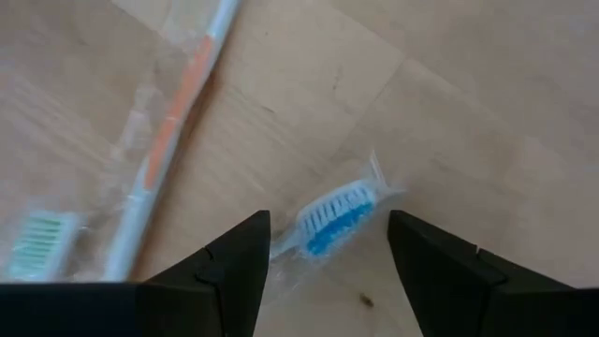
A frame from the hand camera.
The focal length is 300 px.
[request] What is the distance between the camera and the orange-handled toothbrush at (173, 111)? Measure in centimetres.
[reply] ~12.2 centimetres
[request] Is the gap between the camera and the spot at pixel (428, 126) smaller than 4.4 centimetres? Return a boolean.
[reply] false
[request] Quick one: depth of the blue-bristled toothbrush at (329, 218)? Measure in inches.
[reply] ~4.3 inches
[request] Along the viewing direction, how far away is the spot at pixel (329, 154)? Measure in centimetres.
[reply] ~11.4 centimetres
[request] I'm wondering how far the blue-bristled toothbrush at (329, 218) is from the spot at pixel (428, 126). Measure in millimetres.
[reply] ~49 millimetres
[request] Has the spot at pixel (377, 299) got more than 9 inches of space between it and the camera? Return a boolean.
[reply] false
